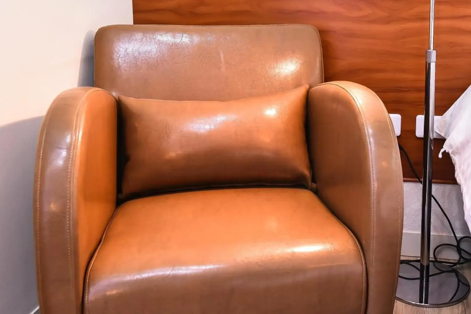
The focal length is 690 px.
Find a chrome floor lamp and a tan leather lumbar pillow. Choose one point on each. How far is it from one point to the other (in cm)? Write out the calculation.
Chrome floor lamp: at (421, 271), depth ≈ 189.4 cm
Tan leather lumbar pillow: at (214, 142), depth ≈ 172.8 cm
Gap in the image plane ≈ 65.7 cm
Depth gap = 189.4 - 172.8 = 16.6 cm
Distance = sqrt(gap in the image plane^2 + depth gap^2) = sqrt(65.7^2 + 16.6^2) = 67.8 cm
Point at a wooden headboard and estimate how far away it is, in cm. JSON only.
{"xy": [400, 24], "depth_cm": 217.5}
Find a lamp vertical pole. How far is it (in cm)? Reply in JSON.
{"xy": [425, 131], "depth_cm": 186.5}
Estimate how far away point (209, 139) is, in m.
1.729
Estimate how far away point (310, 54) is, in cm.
198.6
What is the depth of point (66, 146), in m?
1.419
